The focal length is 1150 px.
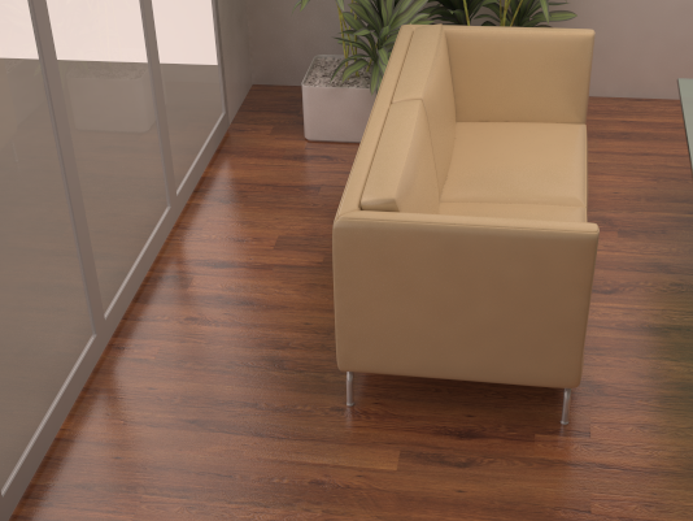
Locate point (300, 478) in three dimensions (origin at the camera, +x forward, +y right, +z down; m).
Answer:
(3.90, -0.16, 0.75)

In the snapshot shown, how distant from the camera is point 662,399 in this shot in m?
4.22

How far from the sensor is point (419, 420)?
415 centimetres

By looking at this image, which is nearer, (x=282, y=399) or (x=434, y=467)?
(x=434, y=467)

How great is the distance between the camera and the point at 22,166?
374 cm

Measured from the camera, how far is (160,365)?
4472 millimetres

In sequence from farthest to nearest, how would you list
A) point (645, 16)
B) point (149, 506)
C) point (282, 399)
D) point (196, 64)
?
point (645, 16) → point (196, 64) → point (282, 399) → point (149, 506)

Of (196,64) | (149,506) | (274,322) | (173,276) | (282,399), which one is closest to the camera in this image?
(149,506)

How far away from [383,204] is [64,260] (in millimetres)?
1185

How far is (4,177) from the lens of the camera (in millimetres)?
3612

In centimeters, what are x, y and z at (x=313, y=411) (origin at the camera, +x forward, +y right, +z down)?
(421, -12, 56)

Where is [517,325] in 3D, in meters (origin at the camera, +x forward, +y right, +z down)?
(3.91, 0.58, 0.22)

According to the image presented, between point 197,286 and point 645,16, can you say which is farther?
point 645,16

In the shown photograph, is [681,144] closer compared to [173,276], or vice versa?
[173,276]

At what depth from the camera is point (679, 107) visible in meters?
6.32

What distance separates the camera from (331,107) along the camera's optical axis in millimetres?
5983

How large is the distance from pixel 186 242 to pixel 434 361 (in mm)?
1668

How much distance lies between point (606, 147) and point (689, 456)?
7.72 feet

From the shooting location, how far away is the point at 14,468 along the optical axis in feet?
12.4

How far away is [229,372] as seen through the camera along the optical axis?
4.42 m

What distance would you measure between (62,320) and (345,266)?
1.07 meters

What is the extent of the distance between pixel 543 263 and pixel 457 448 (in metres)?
0.74

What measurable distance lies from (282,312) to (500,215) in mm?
978
